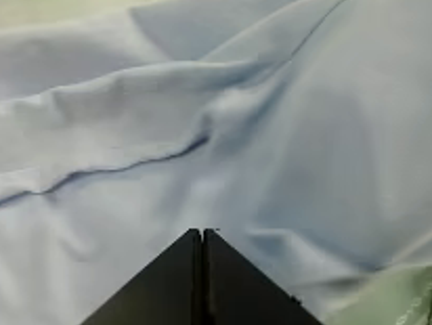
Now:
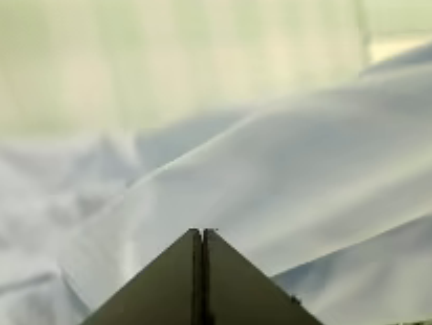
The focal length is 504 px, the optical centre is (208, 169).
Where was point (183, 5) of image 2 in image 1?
out of view
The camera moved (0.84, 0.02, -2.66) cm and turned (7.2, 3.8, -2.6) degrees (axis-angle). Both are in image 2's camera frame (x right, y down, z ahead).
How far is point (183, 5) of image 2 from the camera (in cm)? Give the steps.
Match in image 1: out of view, so can't triangulate
Estimated depth ≈ 40.3 cm
